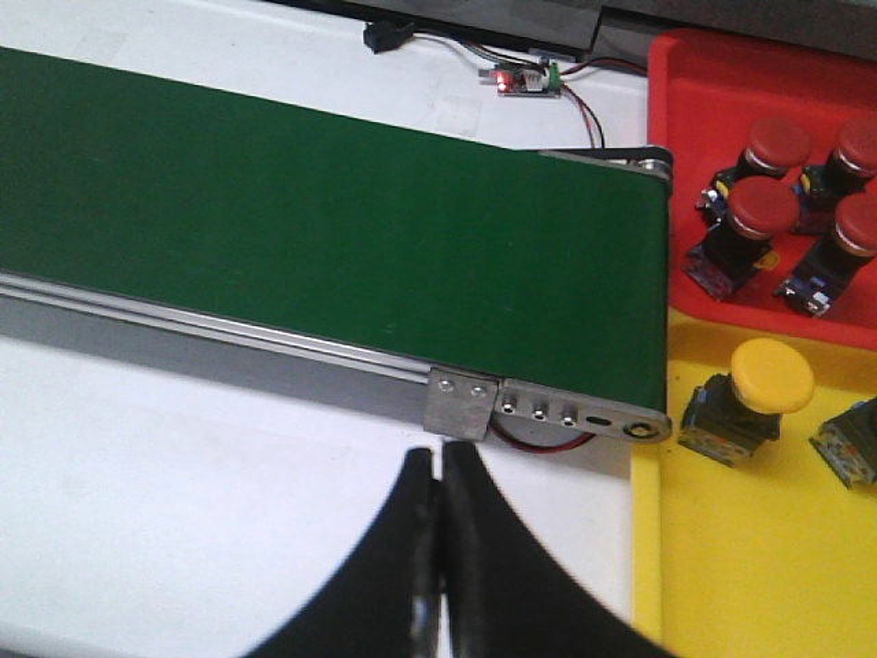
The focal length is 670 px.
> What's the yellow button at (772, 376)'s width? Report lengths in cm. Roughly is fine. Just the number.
4
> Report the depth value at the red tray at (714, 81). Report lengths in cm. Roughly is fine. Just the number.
52
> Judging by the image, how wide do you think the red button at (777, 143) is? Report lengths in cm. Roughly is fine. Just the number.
4
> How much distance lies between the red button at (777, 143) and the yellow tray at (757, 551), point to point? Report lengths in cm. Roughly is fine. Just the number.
23
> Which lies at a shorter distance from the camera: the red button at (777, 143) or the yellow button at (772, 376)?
yellow button
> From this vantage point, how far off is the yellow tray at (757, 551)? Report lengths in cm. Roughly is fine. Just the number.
34
